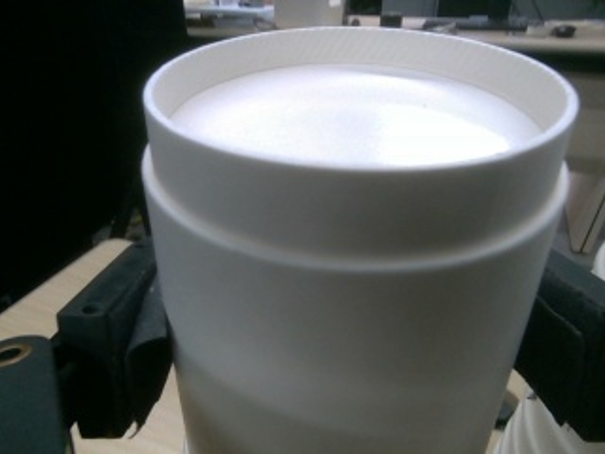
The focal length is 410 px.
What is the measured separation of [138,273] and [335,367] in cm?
4.4

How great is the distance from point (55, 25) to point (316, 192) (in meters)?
0.869

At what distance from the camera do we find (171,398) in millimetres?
392

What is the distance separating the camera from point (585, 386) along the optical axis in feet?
0.226

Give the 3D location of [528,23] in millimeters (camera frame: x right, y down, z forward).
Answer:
(857, -773, 1567)

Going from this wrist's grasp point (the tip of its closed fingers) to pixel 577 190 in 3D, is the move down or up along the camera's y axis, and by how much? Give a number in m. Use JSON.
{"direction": "up", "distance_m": 0.146}

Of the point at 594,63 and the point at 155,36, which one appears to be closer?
the point at 155,36

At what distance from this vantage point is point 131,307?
2.82 inches

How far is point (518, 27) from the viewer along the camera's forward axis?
1.501 metres

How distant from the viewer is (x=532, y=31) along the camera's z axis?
57.05 inches

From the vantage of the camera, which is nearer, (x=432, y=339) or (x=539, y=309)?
(x=432, y=339)

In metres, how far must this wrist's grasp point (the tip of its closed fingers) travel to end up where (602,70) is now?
1.498

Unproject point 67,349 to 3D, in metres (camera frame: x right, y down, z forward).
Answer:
(-0.038, 0.020, 0.065)

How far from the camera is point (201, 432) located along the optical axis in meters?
0.074

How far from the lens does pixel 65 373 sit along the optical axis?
6.3 centimetres

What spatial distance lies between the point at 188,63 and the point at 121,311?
4.5cm

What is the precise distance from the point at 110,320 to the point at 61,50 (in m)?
0.848

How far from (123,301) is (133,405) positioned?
18 millimetres

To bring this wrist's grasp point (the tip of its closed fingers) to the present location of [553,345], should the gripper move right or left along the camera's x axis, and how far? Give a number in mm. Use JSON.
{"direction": "right", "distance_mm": 39}

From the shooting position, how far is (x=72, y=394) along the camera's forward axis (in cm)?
6.5

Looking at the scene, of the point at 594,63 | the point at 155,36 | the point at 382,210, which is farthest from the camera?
the point at 594,63

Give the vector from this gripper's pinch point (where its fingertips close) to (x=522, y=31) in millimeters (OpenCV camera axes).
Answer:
(770, -698, 1342)

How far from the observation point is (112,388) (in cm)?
6.7

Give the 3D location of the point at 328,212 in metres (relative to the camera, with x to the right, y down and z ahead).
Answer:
(0.003, -0.002, 0.044)

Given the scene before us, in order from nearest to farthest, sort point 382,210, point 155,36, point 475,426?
point 382,210 → point 475,426 → point 155,36

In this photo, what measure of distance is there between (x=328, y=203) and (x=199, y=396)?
4.5 cm
